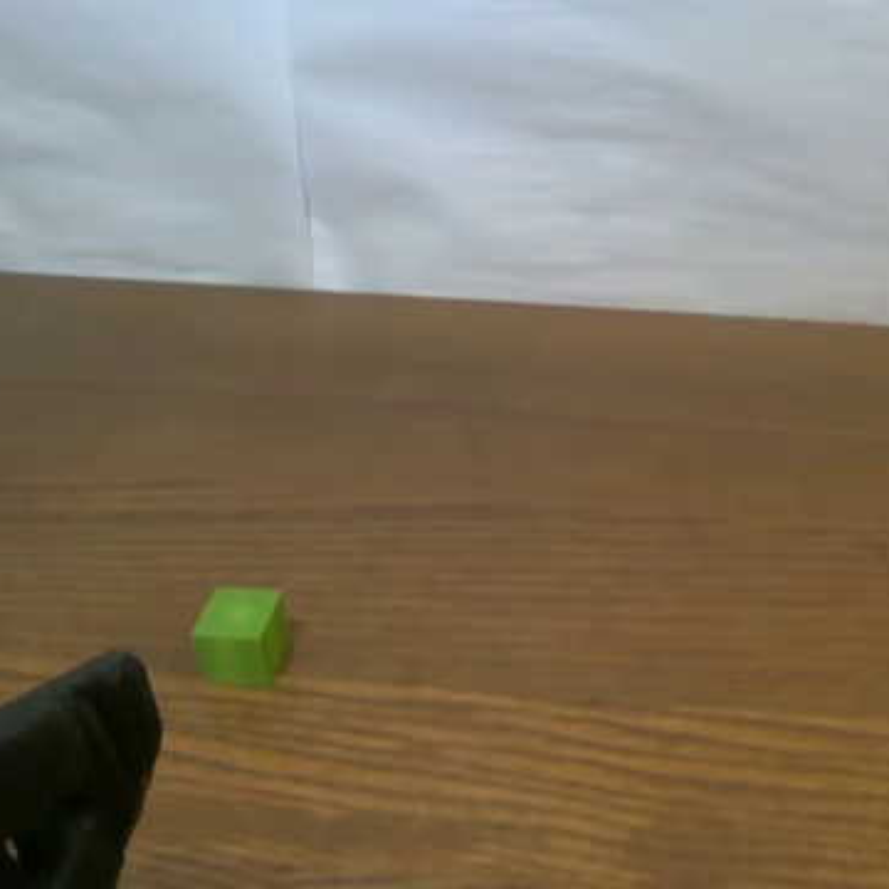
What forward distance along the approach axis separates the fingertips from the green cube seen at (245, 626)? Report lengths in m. 0.163 metres.
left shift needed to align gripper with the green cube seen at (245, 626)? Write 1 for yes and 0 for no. 1
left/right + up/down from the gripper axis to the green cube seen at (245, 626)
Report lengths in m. 0.118 metres to the left, 0.129 metres down.
